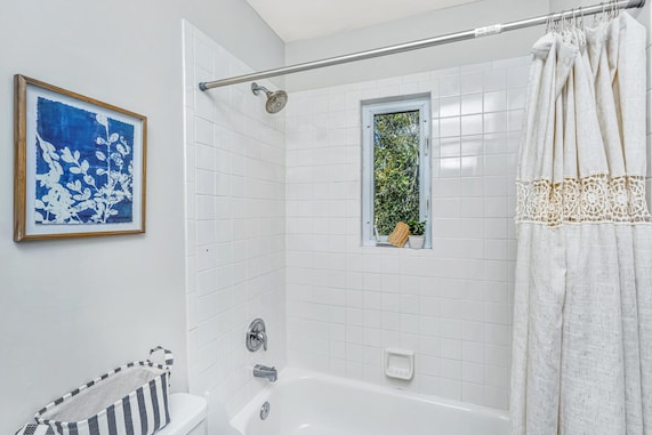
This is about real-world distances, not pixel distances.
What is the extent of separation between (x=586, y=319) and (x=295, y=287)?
1544 millimetres

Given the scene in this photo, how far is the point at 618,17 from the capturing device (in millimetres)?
858

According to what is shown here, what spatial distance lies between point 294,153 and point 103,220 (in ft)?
4.11

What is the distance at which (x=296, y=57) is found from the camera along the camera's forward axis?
212 cm

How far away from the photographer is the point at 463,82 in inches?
65.5

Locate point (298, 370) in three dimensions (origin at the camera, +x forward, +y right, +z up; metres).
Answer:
(2.02, -0.18, -1.00)

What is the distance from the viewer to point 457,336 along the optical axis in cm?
170

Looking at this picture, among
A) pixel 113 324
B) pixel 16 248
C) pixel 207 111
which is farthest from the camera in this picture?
pixel 207 111

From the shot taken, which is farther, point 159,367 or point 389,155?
point 389,155

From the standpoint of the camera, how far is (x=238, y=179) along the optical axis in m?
1.61

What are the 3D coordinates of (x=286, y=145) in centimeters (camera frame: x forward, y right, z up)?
(207, -26, 48)

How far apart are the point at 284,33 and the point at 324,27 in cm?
27

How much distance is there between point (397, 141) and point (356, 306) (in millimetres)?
1066

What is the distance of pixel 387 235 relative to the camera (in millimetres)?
1945

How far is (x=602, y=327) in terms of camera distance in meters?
0.82

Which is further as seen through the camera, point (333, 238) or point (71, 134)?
point (333, 238)

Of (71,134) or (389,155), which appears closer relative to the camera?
(71,134)

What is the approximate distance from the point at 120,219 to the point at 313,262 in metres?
1.18

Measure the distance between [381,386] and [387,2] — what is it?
223cm

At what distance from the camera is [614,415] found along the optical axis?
786 mm

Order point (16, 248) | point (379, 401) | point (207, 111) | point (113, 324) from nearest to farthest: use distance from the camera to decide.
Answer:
point (16, 248), point (113, 324), point (207, 111), point (379, 401)

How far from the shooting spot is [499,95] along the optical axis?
1.59 meters

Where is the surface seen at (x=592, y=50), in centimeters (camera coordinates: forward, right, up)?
(91, 80, 50)
